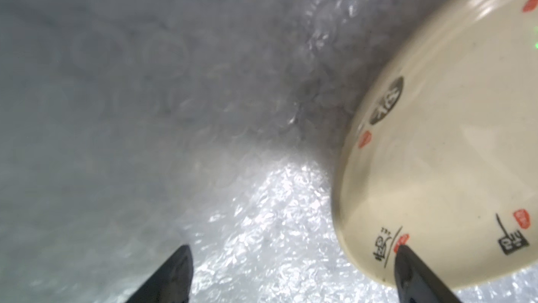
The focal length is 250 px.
The lateral offset of the cream dinner plate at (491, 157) from the gripper fingertips is 9.1 cm right.
Along the tool axis, the cream dinner plate sits beyond the tool tip by 3.1 cm.
